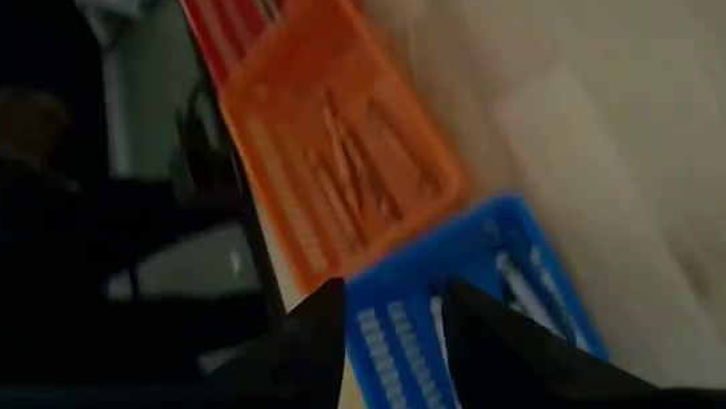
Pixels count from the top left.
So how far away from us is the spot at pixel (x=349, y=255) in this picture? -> approx. 11.0 inches
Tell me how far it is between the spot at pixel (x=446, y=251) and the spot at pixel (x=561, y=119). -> approx. 3.5 inches
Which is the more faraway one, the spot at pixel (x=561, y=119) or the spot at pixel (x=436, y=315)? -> the spot at pixel (x=436, y=315)
